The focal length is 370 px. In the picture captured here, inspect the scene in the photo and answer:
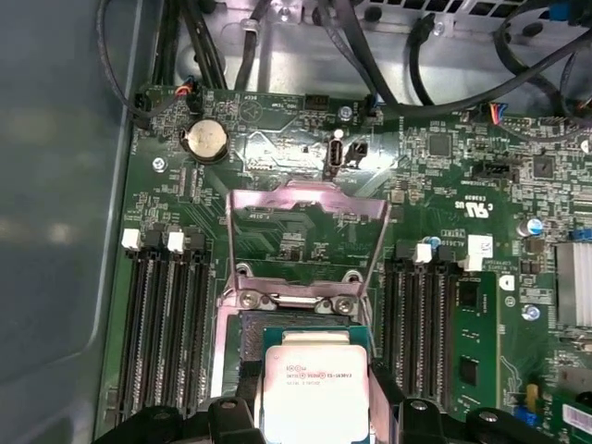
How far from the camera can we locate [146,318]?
17.6 cm

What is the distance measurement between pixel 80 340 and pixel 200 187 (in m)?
0.088

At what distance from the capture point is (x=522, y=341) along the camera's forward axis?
185mm

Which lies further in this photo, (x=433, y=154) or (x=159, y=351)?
(x=433, y=154)

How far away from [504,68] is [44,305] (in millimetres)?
265

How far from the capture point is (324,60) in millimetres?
216

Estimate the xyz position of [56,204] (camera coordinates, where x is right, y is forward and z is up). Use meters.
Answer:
(-0.088, 0.136, 0.008)

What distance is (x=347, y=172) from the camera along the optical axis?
193mm

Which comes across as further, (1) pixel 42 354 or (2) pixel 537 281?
(2) pixel 537 281

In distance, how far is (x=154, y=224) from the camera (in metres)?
0.184

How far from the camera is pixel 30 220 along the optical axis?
4.79 inches

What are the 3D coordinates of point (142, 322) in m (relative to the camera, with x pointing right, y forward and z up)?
(-0.073, 0.175, -0.046)

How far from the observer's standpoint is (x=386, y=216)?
0.190 m

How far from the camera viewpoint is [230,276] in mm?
181

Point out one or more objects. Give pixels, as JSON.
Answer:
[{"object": "single socket", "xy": [255, 338]}]

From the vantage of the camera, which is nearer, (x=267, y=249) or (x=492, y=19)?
(x=267, y=249)

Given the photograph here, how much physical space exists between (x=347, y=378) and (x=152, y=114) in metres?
0.149

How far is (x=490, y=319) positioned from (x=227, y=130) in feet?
0.499
